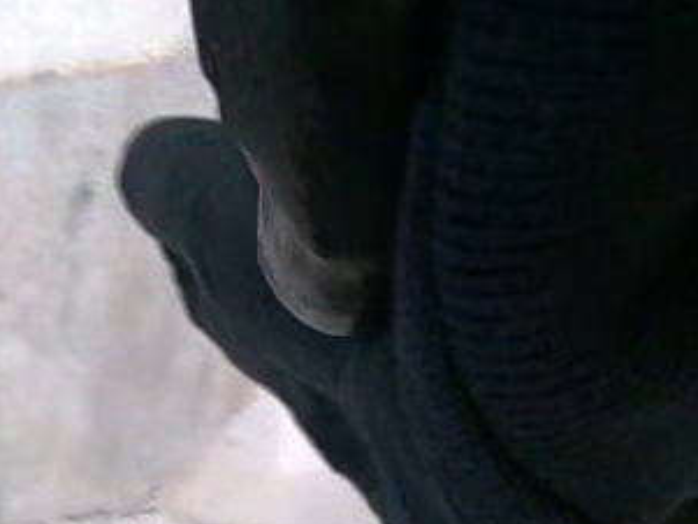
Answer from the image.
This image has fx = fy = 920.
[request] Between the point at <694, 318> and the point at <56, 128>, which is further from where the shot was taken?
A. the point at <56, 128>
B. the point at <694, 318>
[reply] A. the point at <56, 128>
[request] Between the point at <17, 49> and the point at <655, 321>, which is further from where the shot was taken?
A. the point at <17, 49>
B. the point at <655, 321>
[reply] A. the point at <17, 49>
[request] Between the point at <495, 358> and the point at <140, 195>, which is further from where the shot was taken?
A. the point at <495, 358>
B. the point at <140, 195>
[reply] B. the point at <140, 195>
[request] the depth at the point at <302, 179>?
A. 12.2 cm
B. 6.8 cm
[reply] B. 6.8 cm
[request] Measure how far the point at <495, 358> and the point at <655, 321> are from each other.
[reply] 1.2 cm
